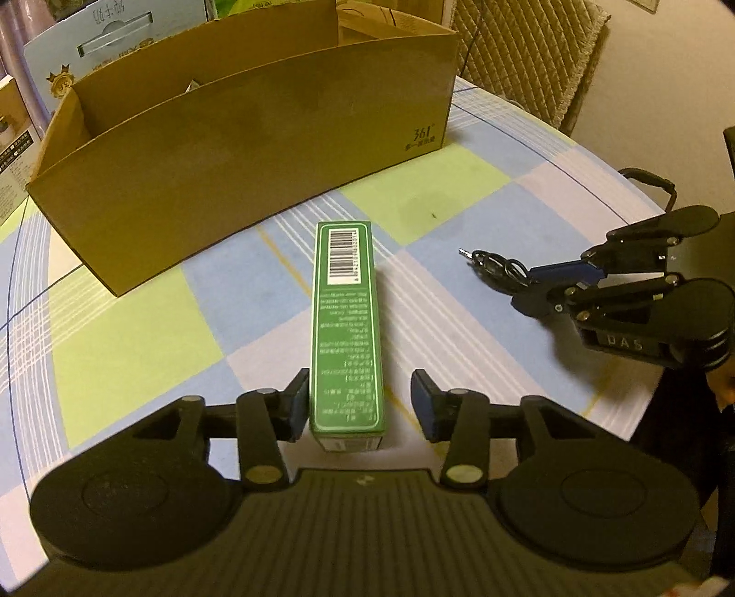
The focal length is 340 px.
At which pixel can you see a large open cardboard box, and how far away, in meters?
[257, 152], 0.213 meters

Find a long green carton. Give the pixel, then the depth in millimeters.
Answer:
(347, 322), 146 millimeters

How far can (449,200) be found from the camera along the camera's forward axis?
0.280 m

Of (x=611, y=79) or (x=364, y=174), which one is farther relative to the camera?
(x=611, y=79)

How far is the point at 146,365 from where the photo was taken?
7.70 inches

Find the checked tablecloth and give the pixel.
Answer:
(437, 207)

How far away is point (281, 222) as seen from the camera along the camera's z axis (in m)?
0.265

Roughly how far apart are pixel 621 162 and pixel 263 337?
3.034 feet

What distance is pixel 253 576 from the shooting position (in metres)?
0.035

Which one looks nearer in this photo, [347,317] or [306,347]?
[347,317]

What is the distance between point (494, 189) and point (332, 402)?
252 mm

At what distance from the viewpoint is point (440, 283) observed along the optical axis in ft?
0.763

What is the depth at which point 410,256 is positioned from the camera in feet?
0.806

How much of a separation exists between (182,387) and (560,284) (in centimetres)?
24.3

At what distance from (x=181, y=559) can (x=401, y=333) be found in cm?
18.5

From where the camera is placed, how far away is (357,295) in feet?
0.503

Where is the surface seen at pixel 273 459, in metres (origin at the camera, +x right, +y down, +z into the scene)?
(-0.020, 0.036, 0.066)

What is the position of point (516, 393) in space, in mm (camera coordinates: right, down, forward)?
(92, 61, 188)

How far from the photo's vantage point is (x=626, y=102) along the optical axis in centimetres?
54.4

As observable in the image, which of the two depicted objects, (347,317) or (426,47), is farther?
(426,47)
